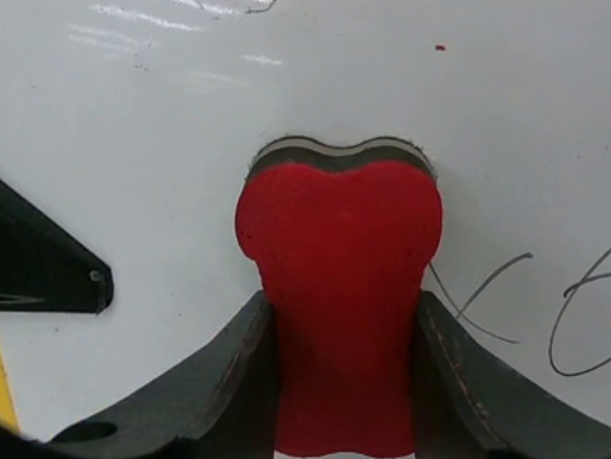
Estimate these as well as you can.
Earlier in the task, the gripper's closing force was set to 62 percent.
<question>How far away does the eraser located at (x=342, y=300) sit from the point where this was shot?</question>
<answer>I'd estimate 13 centimetres.</answer>
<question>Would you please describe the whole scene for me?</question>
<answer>A robot gripper's dark jaws are around a red object with a layered pad, over a glossy white surface. There are dark handwritten marks on the right, and a black pointed piece and a bit of yellow show at the left edge.</answer>
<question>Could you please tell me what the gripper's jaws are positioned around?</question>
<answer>The gripper's jaws are on either side of a red eraser with a dark and light layered edge.</answer>
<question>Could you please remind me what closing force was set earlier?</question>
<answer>62 percent</answer>
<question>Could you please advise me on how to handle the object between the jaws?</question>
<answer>Grip it evenly by its narrower middle and keep its layered pad flat against the surface when wiping.</answer>
